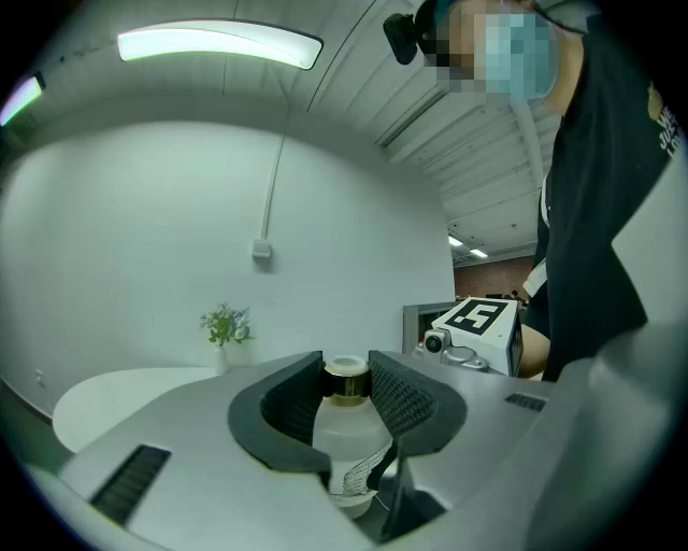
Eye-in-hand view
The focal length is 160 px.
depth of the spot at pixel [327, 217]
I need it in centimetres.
Its depth is about 104 centimetres.

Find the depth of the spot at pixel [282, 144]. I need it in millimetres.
I'd say 943 millimetres.

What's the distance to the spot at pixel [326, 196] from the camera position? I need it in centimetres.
Looks like 106 centimetres.

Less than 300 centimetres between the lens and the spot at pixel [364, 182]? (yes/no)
yes

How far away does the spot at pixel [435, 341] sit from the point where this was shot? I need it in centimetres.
Somewhere near 14 centimetres.

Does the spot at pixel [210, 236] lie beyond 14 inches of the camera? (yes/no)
yes

